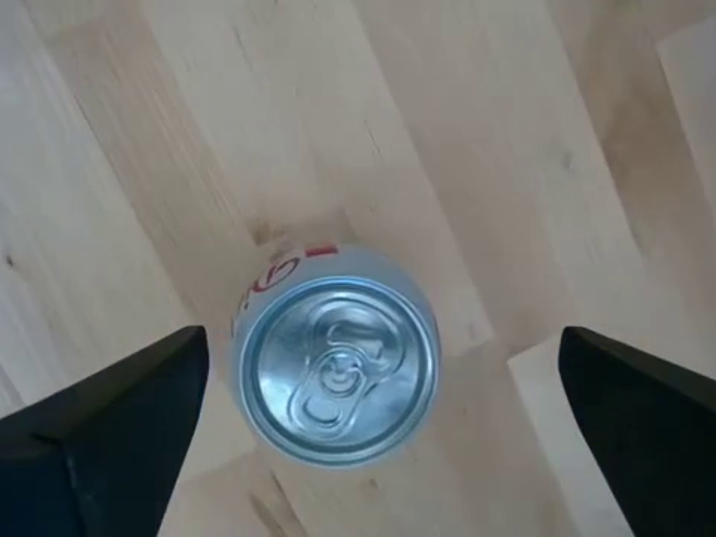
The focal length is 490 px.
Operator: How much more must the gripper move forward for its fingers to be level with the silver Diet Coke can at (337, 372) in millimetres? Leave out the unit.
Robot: 35
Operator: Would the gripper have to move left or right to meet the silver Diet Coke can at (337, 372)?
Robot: left
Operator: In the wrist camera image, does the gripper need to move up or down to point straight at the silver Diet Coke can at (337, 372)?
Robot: down
